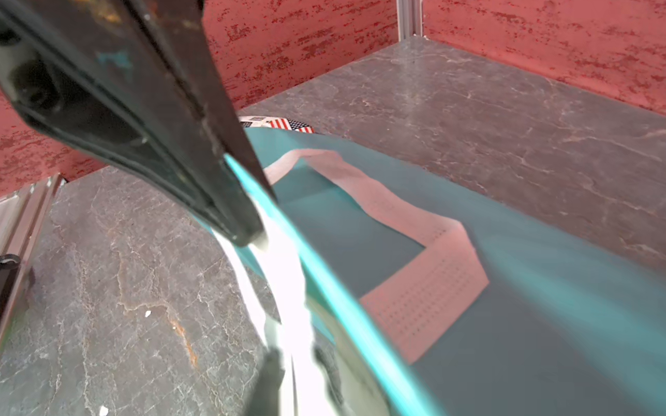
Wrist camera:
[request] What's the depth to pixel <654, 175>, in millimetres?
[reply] 354 millimetres
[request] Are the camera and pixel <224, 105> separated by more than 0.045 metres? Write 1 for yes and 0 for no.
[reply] 1
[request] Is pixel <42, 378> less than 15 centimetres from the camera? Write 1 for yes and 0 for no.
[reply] 0
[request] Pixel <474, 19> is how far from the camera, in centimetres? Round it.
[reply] 59 centimetres
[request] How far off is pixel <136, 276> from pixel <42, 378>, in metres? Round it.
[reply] 0.11 metres
